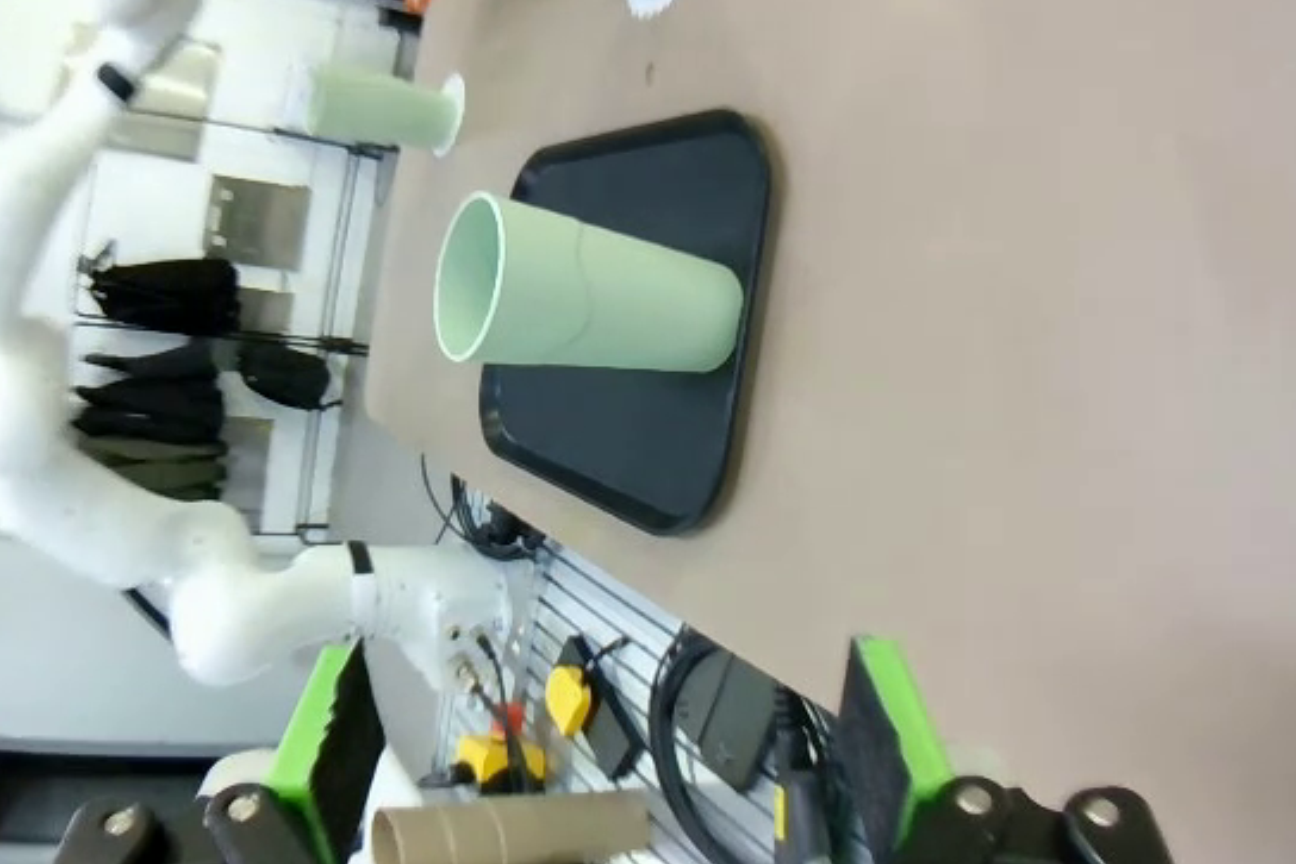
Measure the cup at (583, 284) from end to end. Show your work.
True span ≈ 17.0 cm
Endpoints: (438, 275), (742, 294)
Span in pixels = √((742 − 438)² + (294 − 275)²) = 305 px
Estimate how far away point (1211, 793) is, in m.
0.23
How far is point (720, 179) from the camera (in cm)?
51.2
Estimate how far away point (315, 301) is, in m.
4.09
